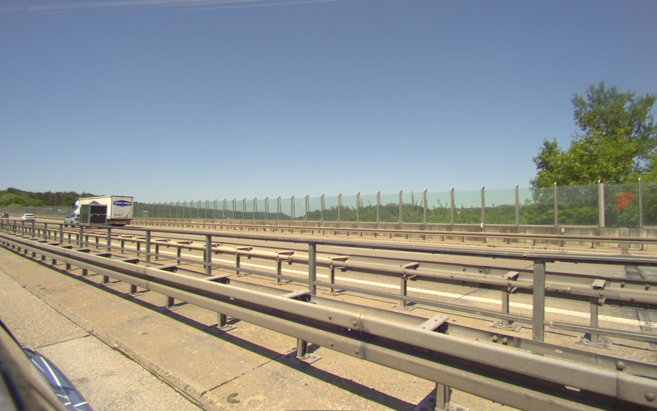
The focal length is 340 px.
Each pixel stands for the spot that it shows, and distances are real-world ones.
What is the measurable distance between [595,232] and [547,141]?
11344 millimetres

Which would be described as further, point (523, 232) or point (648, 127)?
point (648, 127)

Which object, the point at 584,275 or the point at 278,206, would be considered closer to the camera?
the point at 584,275

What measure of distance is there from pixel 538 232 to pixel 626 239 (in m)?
4.09

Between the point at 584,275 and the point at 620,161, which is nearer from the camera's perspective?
the point at 584,275

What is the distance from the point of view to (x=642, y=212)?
19.1 meters

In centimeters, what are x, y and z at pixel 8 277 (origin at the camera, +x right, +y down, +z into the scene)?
(-723, 164, 785)

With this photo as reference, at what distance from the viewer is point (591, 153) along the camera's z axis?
21.3 metres

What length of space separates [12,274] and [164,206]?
47602 mm

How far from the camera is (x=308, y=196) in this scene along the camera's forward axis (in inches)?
1296

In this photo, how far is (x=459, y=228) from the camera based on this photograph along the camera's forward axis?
23216 millimetres

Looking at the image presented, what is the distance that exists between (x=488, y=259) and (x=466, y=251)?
12.9ft

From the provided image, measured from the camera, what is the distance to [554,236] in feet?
61.4

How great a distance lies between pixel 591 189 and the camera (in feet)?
61.7

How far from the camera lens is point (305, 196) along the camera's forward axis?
3276 centimetres

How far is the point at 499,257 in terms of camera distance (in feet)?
44.9

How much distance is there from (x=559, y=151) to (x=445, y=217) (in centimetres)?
1034

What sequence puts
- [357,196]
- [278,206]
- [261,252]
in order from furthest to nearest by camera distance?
[278,206]
[357,196]
[261,252]

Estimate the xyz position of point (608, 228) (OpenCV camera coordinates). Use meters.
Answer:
(15.17, 1.25, 18.13)

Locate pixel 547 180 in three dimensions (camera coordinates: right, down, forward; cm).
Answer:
(1725, -179, 2630)

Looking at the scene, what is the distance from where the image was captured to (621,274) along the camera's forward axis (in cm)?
916

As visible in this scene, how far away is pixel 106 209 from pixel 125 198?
6.74 m

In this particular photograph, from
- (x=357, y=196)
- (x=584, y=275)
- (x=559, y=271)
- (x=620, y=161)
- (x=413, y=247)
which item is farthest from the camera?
(x=357, y=196)
